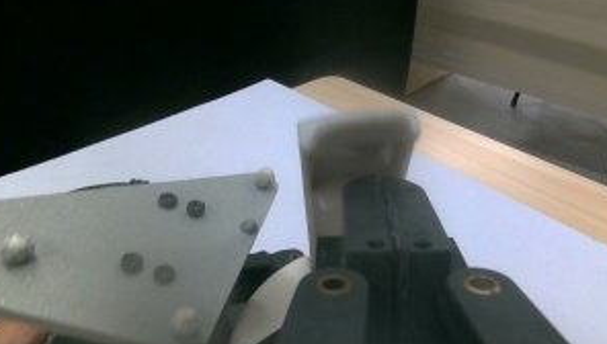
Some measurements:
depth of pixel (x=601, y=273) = 0.9ft.
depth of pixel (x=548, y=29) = 4.2ft.
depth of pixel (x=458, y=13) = 4.8ft.
